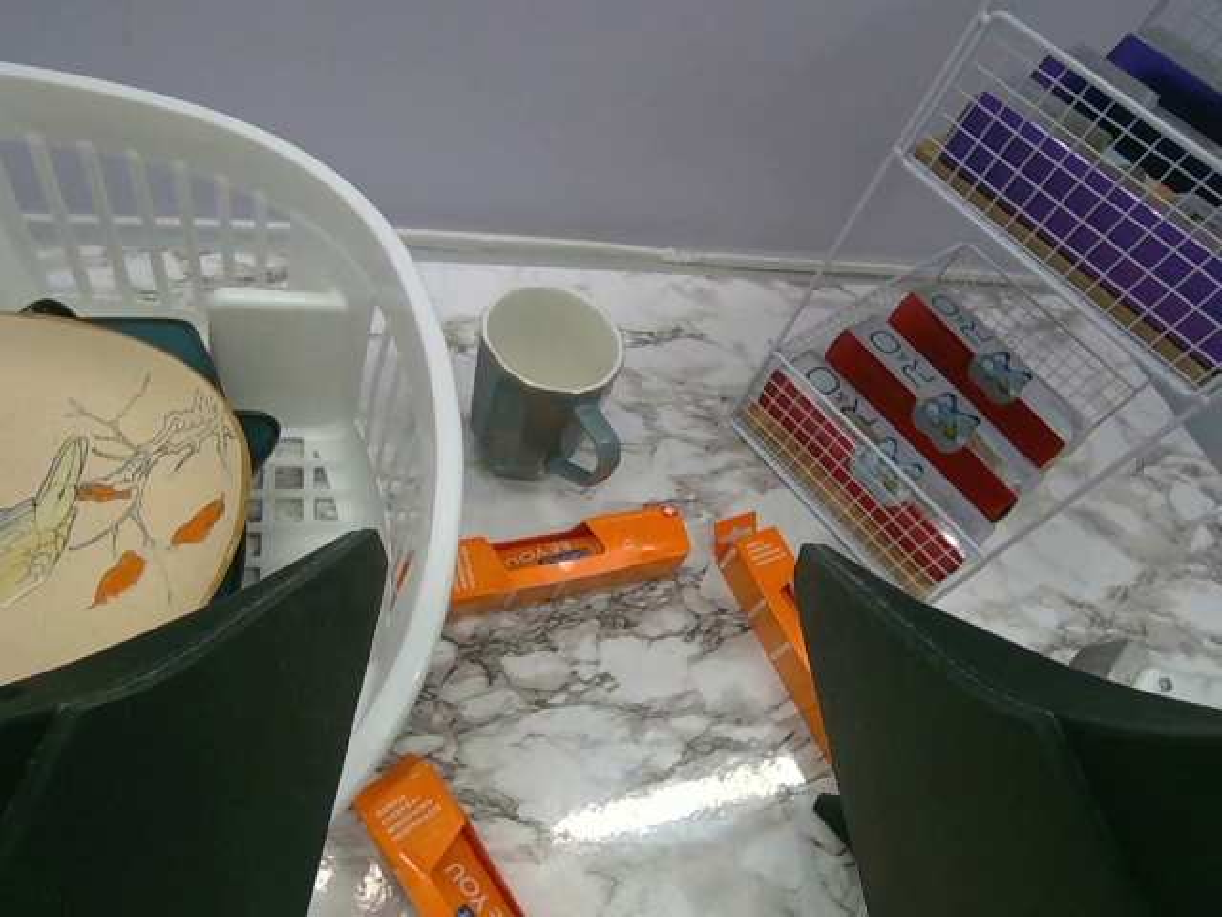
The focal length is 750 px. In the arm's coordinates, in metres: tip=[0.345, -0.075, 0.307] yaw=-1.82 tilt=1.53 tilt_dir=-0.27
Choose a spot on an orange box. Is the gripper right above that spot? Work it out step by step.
Orange box: pixel (426, 839)
Spot straight below the gripper: (448, 829)
Error right in the picture ≈ -0.009 m
Error up in the picture ≈ -0.004 m
Picture right, in the arm's axes = (cos(yaw), sin(yaw)) = (cos(-1.82), sin(-1.82)) = (-0.247, -0.969)
Picture up, in the arm's axes = (-sin(yaw), cos(yaw)) = (0.969, -0.247)
Move = error right · picture right + error up · picture up = -0.009 · (-0.247, -0.969) + (-0.004) · (0.969, -0.247) = (-0.002, 0.010) m
New position = tip + move = (0.345, -0.075) + (-0.002, 0.010) = (0.343, -0.065) m
Length of the move = √((-0.002)² + 0.010²) = 0.010 m
Lined up (within 0.02 m)? 0.010 < 0.02, so yes
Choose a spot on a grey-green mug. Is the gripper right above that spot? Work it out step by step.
Grey-green mug: pixel (548, 362)
Spot straight below the gripper: (448, 829)
Error right in the picture ≈ 0.021 m
Error up in the picture ≈ 0.243 m
Picture right, in the arm's axes = (cos(yaw), sin(yaw)) = (cos(-1.82), sin(-1.82)) = (-0.247, -0.969)
Picture up, in the arm's axes = (-sin(yaw), cos(yaw)) = (0.969, -0.247)
Move = error right · picture right + error up · picture up = 0.021 · (-0.247, -0.969) + 0.243 · (0.969, -0.247) = (0.230, -0.080) m
New position = tip + move = (0.345, -0.075) + (0.230, -0.080) = (0.575, -0.155) m
Length of the move = √(0.230² + (-0.080)²) = 0.244 m
Lined up (within 0.02 m)? 0.244 ≥ 0.02, so no
